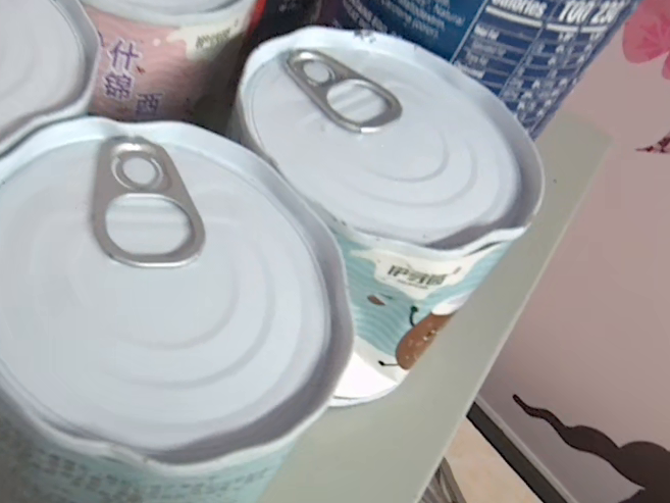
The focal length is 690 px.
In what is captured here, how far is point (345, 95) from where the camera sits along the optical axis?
0.594 ft

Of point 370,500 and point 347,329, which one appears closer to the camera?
point 347,329

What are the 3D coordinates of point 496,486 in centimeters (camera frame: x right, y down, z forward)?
(13.0, 19.3, 65.8)

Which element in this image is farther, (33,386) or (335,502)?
(335,502)

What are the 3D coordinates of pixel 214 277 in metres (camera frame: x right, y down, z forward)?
(-0.023, 0.004, 0.127)

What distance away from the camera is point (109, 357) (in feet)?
0.35

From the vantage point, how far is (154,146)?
0.460 feet

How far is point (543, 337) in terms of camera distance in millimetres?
712

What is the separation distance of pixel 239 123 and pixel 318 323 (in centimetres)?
5.3

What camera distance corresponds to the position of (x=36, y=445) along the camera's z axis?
0.321 feet

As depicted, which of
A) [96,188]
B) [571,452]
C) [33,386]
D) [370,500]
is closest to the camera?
[33,386]

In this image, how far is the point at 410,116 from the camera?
18.3 cm

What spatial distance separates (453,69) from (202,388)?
4.83 inches

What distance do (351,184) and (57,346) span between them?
0.256ft

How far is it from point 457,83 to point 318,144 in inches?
2.10

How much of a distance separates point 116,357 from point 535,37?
5.66 inches

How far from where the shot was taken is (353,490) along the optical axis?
0.597 ft

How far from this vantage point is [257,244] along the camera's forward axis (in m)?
0.14

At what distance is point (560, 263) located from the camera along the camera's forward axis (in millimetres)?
679

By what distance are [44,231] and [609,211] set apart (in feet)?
1.91

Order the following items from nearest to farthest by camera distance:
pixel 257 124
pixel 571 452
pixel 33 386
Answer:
pixel 33 386 → pixel 257 124 → pixel 571 452

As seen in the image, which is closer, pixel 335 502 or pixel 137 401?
pixel 137 401

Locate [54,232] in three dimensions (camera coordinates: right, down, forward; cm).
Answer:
(-5.1, -0.4, 11.8)
